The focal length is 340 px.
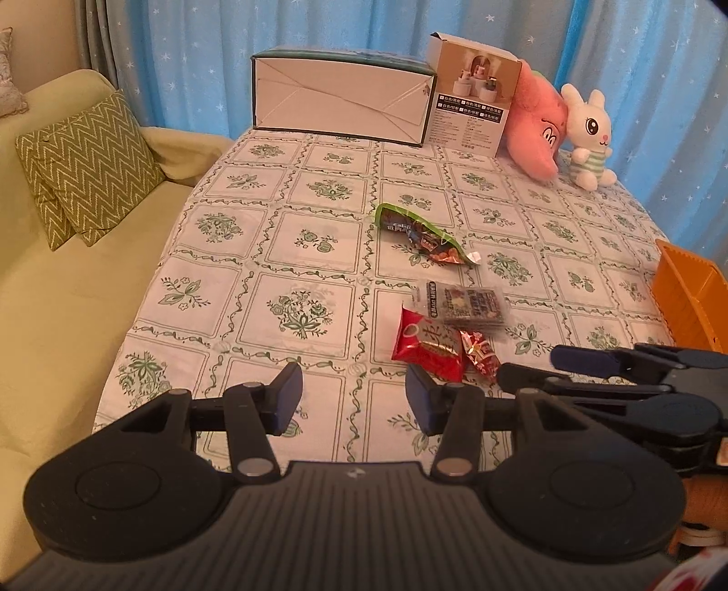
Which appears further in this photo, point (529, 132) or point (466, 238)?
point (529, 132)

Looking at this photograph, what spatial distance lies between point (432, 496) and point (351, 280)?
24.8 centimetres

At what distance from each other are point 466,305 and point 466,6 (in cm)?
72.0

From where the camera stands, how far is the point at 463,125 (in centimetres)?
48.3

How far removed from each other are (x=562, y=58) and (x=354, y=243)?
66.7 cm

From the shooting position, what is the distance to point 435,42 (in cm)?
41.9

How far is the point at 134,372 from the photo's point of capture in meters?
0.209

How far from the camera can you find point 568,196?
0.465 metres

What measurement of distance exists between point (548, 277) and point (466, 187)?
0.553ft

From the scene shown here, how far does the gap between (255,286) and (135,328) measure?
110 millimetres

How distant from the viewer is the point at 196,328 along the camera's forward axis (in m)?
0.243

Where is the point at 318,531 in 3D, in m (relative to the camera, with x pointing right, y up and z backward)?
(-0.006, -0.039, -0.044)

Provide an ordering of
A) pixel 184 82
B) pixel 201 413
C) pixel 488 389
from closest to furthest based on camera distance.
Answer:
pixel 201 413, pixel 488 389, pixel 184 82

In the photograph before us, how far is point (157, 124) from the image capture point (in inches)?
38.95

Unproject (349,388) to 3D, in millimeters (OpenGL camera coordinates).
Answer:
(-4, -70, -229)

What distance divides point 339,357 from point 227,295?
0.107 meters

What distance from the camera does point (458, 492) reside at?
0.052 meters

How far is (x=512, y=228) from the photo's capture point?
373 millimetres

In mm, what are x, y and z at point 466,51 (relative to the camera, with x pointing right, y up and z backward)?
(164, 348, -394)

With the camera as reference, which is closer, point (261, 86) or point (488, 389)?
point (488, 389)

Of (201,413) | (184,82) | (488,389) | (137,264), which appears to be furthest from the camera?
(184,82)

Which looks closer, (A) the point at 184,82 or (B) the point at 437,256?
(B) the point at 437,256

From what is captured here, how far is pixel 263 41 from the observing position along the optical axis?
0.712 metres
